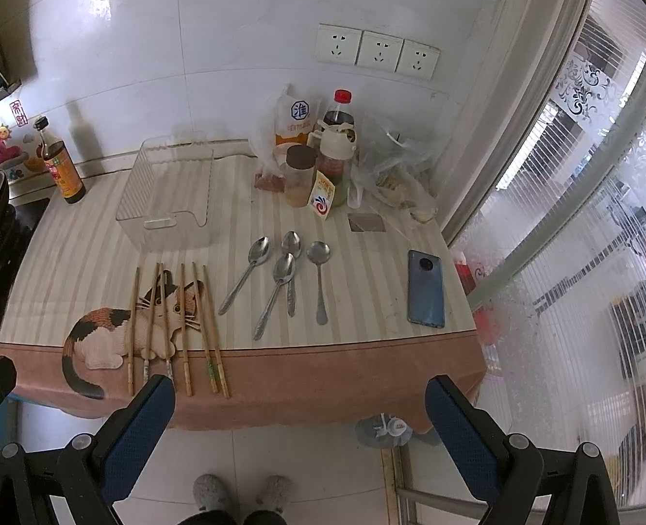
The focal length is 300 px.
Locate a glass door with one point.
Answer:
(594, 253)

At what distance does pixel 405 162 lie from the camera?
0.595m

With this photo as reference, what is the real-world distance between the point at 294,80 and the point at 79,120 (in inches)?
20.42

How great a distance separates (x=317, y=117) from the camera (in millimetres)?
617

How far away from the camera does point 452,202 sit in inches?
28.21

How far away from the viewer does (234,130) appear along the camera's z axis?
638 mm

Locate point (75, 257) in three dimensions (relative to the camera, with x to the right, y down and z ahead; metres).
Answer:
(-0.507, -0.025, 0.465)

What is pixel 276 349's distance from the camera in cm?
43.9

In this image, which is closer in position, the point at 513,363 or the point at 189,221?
the point at 189,221

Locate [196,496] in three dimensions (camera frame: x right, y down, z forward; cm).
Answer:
(-44.9, 84.3, 77.0)

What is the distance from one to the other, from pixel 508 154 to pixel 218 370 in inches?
26.77

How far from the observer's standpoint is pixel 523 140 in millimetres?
477

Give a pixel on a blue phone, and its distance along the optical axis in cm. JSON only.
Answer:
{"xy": [424, 288], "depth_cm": 53.7}

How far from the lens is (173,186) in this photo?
1.982 feet

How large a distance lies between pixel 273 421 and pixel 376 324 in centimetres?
24.2

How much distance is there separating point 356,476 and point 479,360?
2.755 feet

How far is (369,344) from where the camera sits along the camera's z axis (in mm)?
467

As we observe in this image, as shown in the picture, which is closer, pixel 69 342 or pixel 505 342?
pixel 69 342

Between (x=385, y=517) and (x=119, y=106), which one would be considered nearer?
(x=119, y=106)
